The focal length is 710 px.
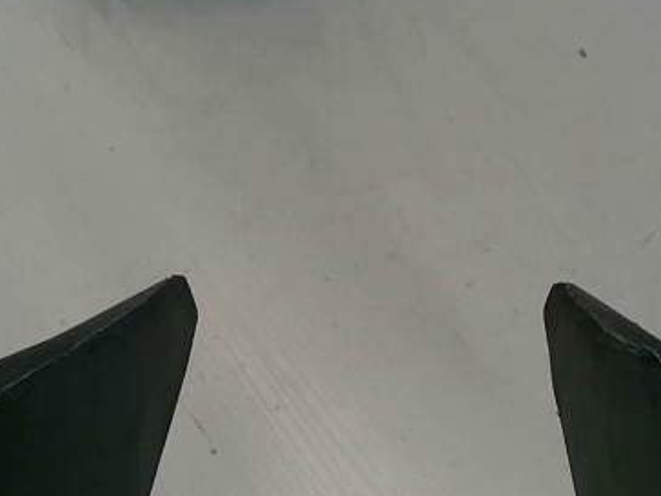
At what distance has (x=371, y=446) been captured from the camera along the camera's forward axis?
357 mm

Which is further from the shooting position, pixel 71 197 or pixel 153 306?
pixel 71 197

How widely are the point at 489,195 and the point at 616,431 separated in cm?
31.6

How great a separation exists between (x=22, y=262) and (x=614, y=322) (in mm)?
292

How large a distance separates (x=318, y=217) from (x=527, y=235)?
12.4cm

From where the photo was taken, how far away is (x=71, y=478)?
0.326 feet

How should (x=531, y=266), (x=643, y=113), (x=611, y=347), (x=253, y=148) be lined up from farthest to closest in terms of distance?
1. (x=643, y=113)
2. (x=531, y=266)
3. (x=253, y=148)
4. (x=611, y=347)

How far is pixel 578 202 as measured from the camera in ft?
1.38

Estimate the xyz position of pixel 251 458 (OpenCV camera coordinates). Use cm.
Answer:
(-3.6, 9.9, 34.2)

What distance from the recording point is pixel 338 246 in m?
0.38

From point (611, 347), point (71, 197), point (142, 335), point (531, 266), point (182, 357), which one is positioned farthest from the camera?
point (531, 266)

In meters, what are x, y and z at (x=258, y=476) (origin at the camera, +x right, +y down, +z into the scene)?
(-0.033, 0.107, 0.341)

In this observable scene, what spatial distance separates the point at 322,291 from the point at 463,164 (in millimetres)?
114

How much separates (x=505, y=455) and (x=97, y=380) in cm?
30.9

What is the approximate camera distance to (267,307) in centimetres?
36.0

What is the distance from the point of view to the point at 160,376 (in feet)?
0.44

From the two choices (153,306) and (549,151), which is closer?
(153,306)

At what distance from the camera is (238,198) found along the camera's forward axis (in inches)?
14.56

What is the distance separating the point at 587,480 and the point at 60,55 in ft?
1.09

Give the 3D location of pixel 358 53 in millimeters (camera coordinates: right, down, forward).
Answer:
(17, -112, 407)

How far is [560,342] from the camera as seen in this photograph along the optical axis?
13.4 cm

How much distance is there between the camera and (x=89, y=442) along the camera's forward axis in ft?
0.34
